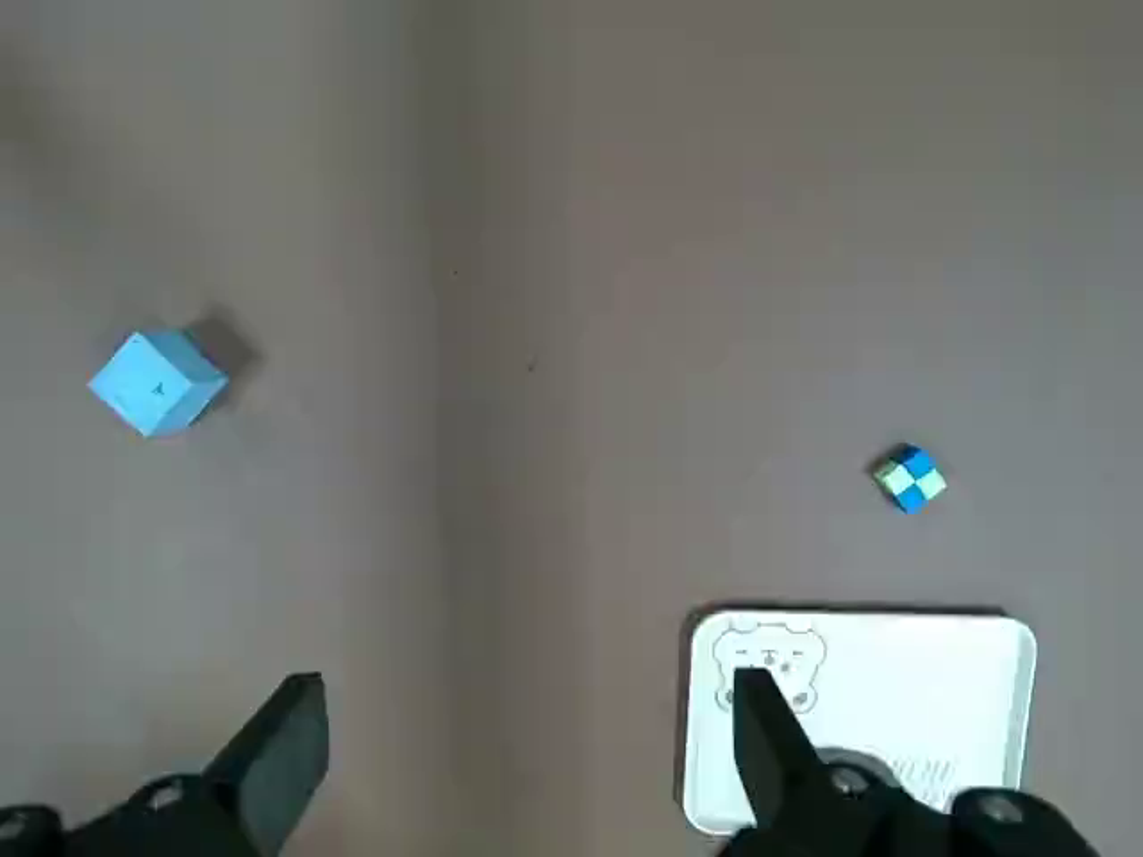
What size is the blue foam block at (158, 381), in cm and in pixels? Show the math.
True size ≈ 8.4 cm
Opposite edges: (121, 419), (197, 343)
Apparent size = sqrt((197 - 121)^2 + (419 - 343)^2) = 107 px
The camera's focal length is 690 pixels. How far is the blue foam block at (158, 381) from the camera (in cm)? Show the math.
Distance from the camera = focal length * true size / apparent size = 690 * 8.4 / 107 = 54.2 cm
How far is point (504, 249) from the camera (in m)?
0.572
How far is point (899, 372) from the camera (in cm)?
58.2
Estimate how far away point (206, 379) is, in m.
0.560
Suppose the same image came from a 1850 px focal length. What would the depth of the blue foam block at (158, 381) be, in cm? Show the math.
Distance from the camera = focal length * true size / apparent size = 1850 * 8.4 / 107 = 145.2 cm
